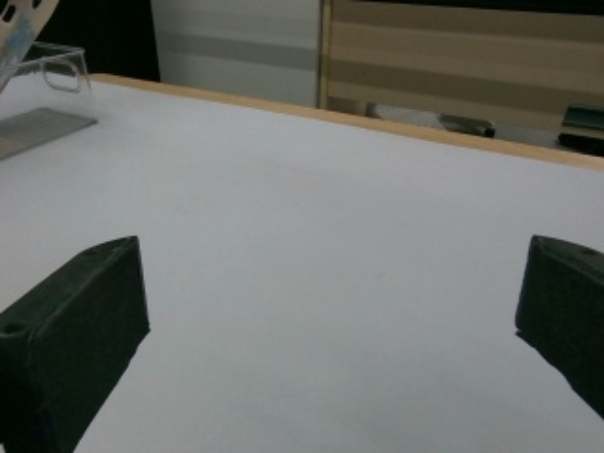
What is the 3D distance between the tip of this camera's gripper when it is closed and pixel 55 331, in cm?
6.9

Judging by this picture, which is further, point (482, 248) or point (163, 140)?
point (163, 140)

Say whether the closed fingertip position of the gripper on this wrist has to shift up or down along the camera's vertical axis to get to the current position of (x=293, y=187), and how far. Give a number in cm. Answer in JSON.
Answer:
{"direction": "up", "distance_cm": 3.9}

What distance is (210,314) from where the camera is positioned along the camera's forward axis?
21.1 centimetres

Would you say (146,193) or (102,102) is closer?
(146,193)

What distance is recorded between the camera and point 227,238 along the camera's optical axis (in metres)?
0.27

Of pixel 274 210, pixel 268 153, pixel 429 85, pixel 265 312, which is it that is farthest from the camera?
pixel 429 85

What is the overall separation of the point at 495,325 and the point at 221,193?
207mm

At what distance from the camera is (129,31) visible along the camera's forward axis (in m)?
1.45

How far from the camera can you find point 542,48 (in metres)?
1.19

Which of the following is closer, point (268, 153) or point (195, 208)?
point (195, 208)

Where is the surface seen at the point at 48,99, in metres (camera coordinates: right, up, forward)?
(-0.246, 0.123, 0.389)

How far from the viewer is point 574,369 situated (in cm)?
8.3

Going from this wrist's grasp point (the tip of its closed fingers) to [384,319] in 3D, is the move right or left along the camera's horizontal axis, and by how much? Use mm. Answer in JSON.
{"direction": "right", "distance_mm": 35}

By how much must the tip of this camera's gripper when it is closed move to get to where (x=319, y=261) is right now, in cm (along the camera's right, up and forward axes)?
(0.4, -1.3, 13.7)

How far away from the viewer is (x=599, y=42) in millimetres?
1124

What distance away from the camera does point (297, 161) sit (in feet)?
1.20

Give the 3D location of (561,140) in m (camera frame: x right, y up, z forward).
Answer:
(0.884, 0.293, 1.403)

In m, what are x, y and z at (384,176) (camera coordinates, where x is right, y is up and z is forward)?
(0.069, 0.042, 0.346)

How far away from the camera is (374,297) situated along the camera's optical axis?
0.737 ft

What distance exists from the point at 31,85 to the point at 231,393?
0.35 meters

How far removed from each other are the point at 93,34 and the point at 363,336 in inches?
59.46

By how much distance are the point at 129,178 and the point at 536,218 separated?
1.034 ft

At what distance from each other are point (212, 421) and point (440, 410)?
0.09m

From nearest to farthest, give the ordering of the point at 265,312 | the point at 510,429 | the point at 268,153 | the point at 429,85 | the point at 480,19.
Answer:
the point at 510,429 < the point at 265,312 < the point at 268,153 < the point at 480,19 < the point at 429,85

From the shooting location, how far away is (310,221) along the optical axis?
11.22 inches

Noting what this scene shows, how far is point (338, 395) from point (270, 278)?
0.08 meters
